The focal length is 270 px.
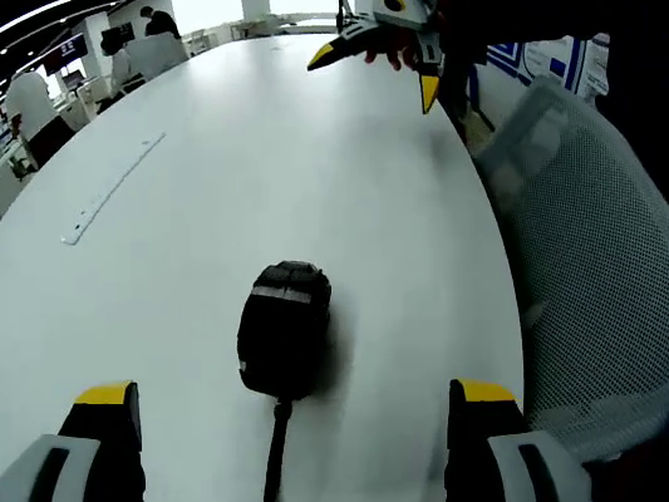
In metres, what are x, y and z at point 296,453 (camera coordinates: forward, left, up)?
(0.151, 0.023, -0.147)

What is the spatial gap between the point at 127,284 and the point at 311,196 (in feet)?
0.764

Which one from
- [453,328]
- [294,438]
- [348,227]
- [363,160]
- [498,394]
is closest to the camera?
[498,394]

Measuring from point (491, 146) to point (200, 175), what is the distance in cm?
44.0

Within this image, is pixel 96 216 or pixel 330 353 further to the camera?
pixel 96 216

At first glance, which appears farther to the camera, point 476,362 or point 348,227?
point 348,227

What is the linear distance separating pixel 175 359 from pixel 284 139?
32.5 centimetres

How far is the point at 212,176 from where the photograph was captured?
1.057 ft

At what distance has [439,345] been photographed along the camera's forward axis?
0.657 ft

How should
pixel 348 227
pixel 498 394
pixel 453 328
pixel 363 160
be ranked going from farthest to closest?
pixel 363 160
pixel 348 227
pixel 453 328
pixel 498 394

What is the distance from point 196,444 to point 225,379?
6.4cm

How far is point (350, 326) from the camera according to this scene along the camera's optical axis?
8.29 inches

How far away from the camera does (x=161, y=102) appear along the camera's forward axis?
55.1 centimetres

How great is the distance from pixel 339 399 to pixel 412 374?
6.0cm

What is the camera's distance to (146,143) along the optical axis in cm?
40.3

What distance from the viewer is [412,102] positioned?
1.527 feet

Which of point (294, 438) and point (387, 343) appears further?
point (387, 343)

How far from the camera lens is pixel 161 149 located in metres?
0.378

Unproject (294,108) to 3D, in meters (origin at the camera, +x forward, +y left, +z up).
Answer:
(0.436, 0.068, 0.262)

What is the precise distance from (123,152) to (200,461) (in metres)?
0.562

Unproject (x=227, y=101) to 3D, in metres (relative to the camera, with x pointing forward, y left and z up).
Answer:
(0.485, 0.226, 0.333)

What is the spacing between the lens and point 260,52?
0.806 m

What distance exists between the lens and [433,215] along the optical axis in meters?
0.283
